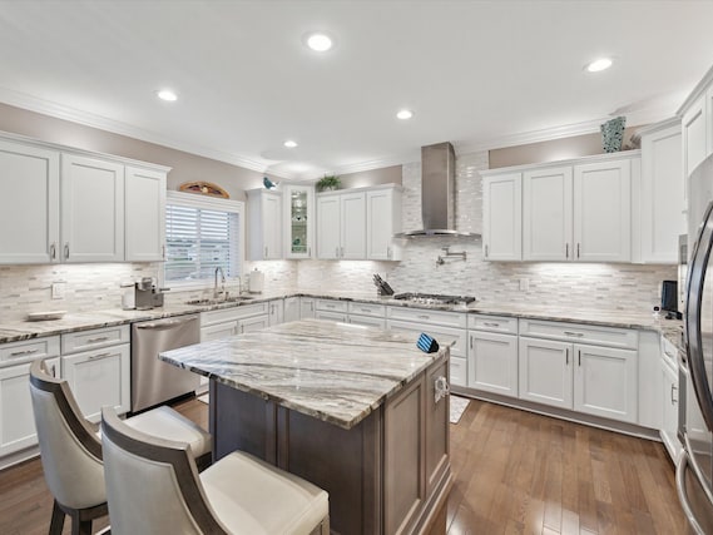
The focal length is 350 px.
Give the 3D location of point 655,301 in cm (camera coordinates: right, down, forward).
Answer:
(276, 31, 335)

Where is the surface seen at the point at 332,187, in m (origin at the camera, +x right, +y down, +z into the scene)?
(-0.38, -1.21, 5.26)

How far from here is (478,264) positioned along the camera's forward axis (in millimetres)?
4278

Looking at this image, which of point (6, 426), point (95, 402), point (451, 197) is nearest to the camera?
point (6, 426)

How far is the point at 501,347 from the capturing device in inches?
137

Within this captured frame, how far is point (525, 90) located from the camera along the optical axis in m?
2.90

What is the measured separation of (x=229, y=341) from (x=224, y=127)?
248 cm

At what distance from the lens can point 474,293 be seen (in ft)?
14.1

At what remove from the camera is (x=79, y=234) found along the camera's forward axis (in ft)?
9.51

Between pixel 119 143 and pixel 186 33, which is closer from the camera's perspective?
pixel 186 33

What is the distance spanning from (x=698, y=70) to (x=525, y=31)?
1.49m

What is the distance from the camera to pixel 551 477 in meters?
2.39

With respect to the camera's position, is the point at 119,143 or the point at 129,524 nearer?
the point at 129,524

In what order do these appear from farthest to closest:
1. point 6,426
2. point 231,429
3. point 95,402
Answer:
1. point 95,402
2. point 6,426
3. point 231,429

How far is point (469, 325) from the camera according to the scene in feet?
11.9

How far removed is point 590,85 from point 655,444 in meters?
2.87

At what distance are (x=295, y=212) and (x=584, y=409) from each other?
417cm

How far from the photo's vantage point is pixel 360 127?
3.68 m

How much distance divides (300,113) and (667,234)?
3.29m

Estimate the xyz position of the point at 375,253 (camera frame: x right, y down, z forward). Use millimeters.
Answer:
(242, -187, 4763)

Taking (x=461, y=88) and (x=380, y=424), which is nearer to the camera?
(x=380, y=424)

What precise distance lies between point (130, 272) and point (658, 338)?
4799mm

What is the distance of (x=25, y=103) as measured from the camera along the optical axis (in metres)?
2.79
